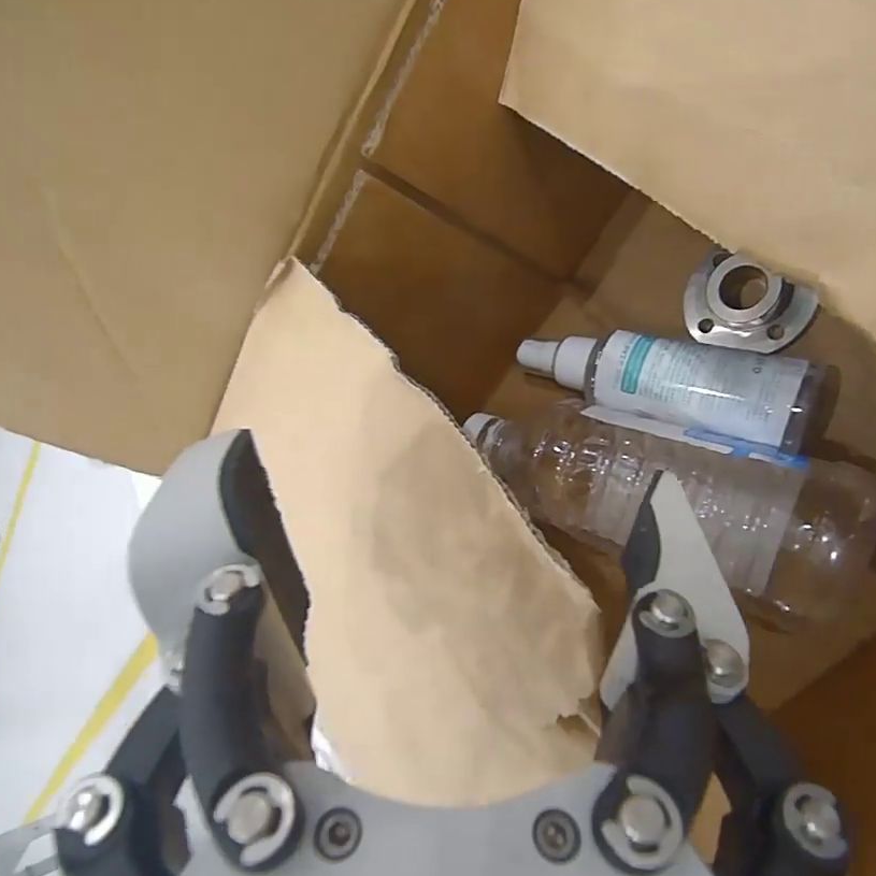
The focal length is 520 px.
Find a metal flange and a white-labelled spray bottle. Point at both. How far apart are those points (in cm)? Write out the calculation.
Metal flange: pixel (748, 300), depth ≈ 23.4 cm
White-labelled spray bottle: pixel (691, 386), depth ≈ 21.9 cm
Gap in the image plane ≈ 5.5 cm
Depth gap = 23.4 - 21.9 = 1.5 cm
Distance = √(gap in the image plane² + depth gap²) = √(5.5² + 1.5²) = 5.7 cm
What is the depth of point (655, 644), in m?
0.08
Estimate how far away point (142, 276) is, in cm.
17.0
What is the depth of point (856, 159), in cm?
10.7
